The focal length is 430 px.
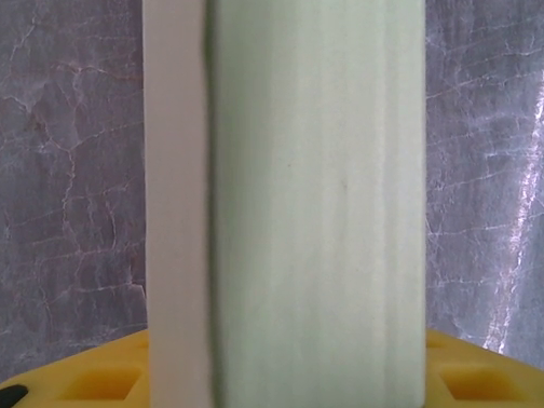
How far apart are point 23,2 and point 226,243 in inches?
6.63

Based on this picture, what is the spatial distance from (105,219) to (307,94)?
0.133 metres

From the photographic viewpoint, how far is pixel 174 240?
5.7 centimetres

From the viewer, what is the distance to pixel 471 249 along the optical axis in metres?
0.155

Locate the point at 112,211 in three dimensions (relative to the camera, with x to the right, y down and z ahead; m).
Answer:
(-0.062, 0.003, 0.166)

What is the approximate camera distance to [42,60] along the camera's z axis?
0.167 metres

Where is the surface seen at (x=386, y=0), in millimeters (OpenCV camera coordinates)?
(16, -28, 56)

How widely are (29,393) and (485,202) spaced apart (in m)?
0.148

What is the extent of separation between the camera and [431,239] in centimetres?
15.6

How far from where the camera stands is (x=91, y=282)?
16.8 centimetres

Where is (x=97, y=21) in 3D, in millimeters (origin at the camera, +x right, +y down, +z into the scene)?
(-68, -72, 164)

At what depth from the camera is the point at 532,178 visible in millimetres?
152

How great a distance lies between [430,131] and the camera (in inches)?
6.08

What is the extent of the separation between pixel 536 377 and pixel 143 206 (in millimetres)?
137

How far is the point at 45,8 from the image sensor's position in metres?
0.166

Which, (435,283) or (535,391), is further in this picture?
(435,283)

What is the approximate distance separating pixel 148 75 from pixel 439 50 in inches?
5.12

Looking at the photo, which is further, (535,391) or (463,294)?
(463,294)

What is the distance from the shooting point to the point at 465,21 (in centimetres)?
15.2

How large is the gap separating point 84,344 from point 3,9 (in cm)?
13.7

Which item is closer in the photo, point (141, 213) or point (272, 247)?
point (272, 247)
